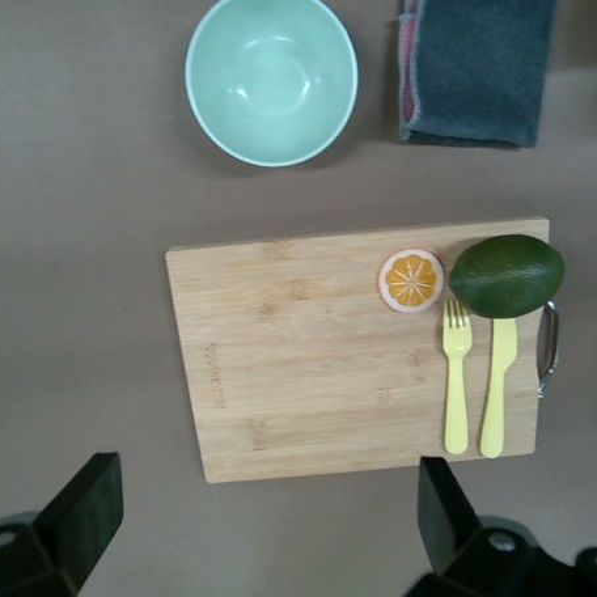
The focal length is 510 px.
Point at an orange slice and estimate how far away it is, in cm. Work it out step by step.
Position in the image: (411, 279)
Edge pixels: (411, 249), (411, 312)
Apparent size = 312 - 249 = 63 px
Physical size ≈ 5.6 cm
Distance from the camera = focal length × physical size / apparent size = 510 × 5.6 / 63 = 45.3 cm
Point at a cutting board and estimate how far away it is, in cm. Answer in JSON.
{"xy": [314, 380], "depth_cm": 46.9}
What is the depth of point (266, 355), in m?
0.461
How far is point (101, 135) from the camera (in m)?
0.413
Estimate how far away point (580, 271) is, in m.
0.456
